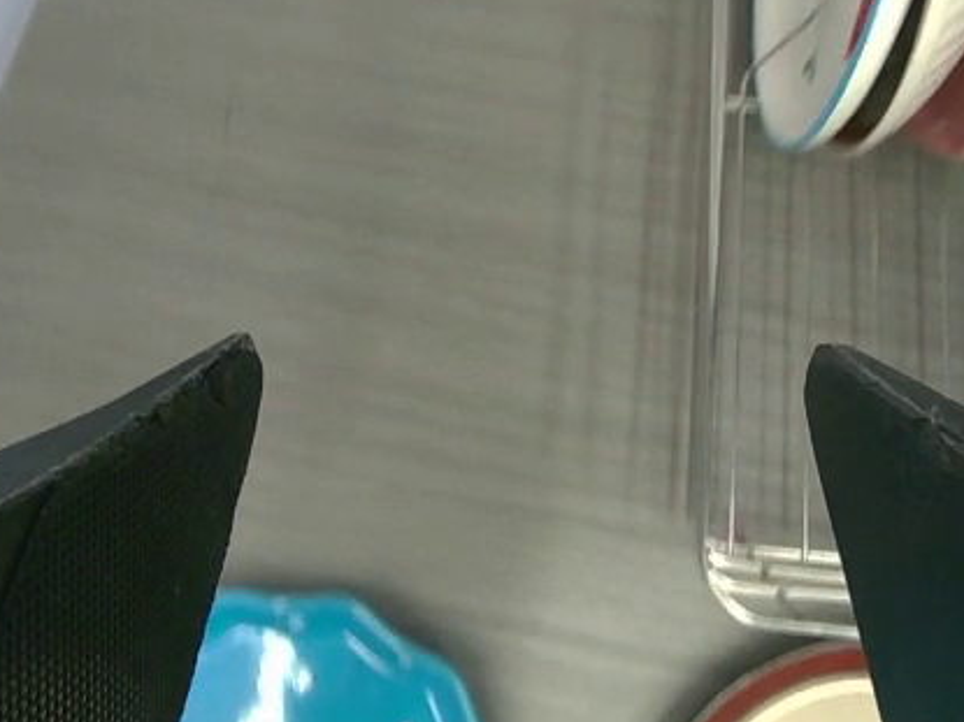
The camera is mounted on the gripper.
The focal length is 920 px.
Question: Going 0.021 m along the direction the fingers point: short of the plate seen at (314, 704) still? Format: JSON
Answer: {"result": false}

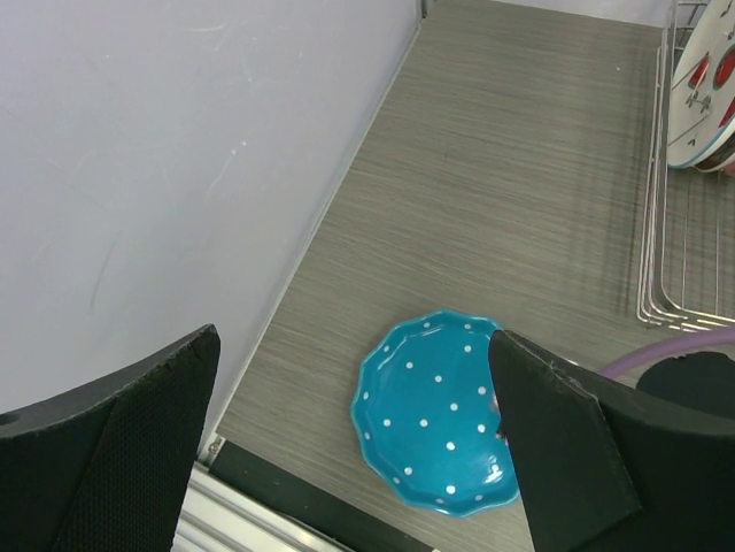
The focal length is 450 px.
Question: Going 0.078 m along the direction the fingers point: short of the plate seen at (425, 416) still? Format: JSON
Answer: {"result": true}

